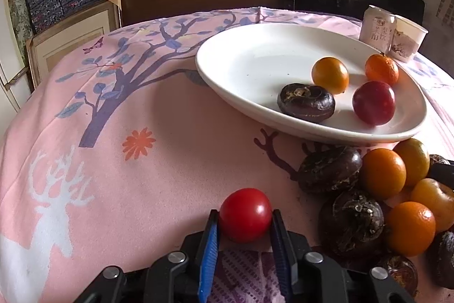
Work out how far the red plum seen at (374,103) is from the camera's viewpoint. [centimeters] approximately 15.1 cm
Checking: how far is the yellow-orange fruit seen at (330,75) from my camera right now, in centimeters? approximately 17.9 cm
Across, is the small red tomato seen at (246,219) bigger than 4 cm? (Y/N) N
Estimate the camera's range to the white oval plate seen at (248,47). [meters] approximately 0.255 m
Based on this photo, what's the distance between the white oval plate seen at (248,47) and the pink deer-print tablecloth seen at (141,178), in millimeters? approximately 210 mm
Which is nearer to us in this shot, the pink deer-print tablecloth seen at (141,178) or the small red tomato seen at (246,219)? the small red tomato
